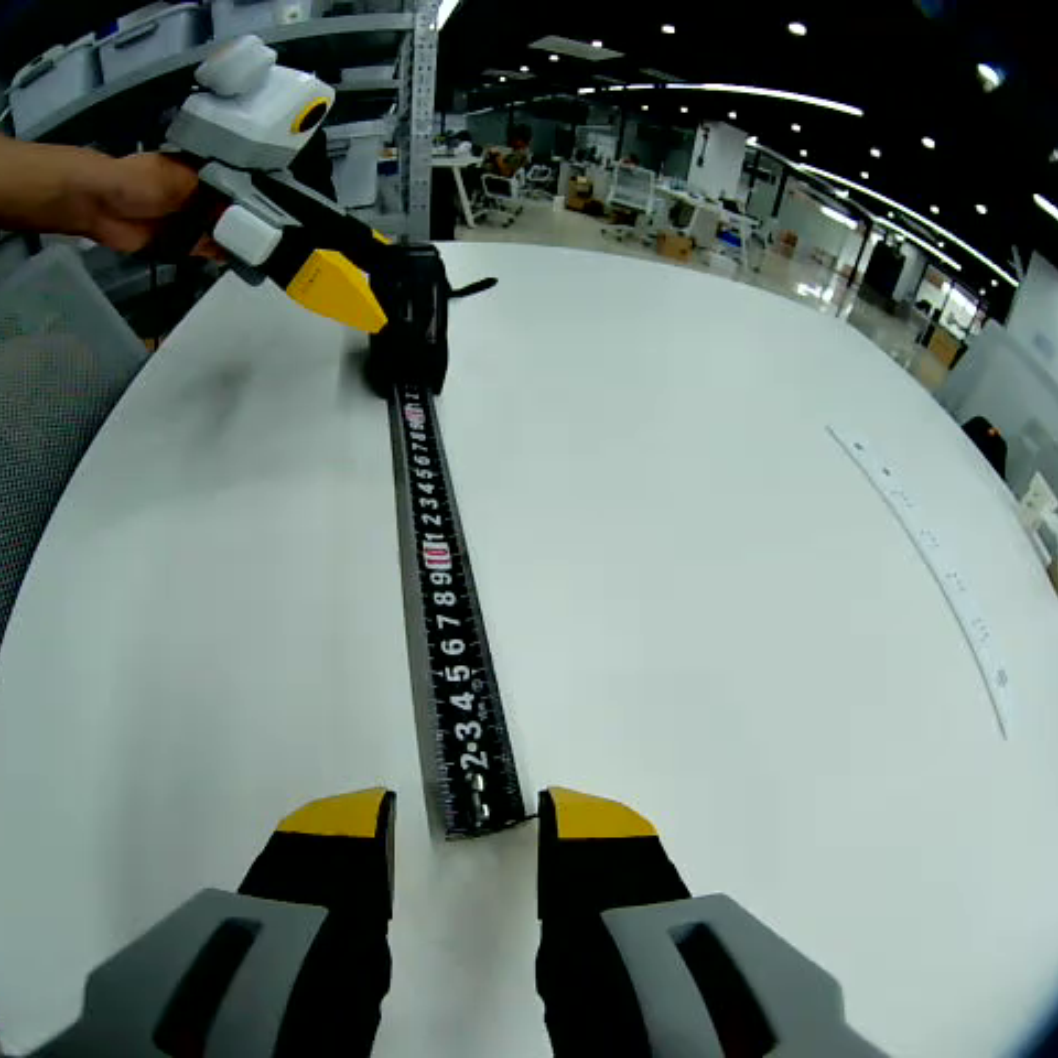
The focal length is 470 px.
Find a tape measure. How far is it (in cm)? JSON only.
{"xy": [474, 765], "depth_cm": 12.9}
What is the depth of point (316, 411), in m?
0.25
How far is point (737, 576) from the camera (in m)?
0.20
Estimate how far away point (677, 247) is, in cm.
325.2
